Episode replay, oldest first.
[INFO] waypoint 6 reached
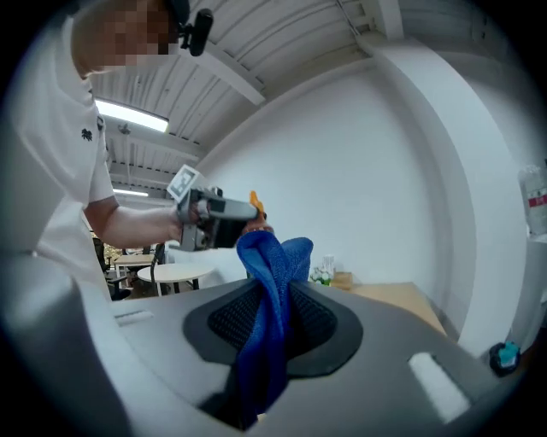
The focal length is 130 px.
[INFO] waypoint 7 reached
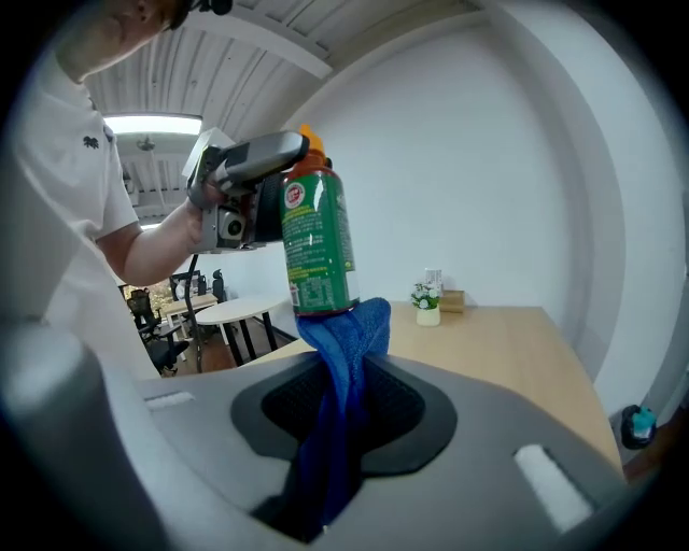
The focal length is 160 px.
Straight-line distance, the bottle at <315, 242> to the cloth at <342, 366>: 7.8 cm.
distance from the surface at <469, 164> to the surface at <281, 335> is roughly 287.5 cm
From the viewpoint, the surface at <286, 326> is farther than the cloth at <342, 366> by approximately 213.1 cm.
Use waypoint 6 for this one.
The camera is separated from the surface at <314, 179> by 98.0 cm.
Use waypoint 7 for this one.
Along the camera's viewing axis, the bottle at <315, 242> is 10.0 cm out.
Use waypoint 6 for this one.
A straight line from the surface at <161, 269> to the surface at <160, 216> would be 179.4 cm long.
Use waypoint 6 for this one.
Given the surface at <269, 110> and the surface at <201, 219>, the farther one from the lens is the surface at <269, 110>.
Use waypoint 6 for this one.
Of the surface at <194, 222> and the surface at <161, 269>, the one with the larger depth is the surface at <161, 269>.
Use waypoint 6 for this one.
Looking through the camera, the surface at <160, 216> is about 21.0 cm away.
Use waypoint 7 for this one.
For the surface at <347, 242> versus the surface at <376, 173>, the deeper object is the surface at <376, 173>.
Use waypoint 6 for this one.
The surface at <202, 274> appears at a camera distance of 124.4 cm.
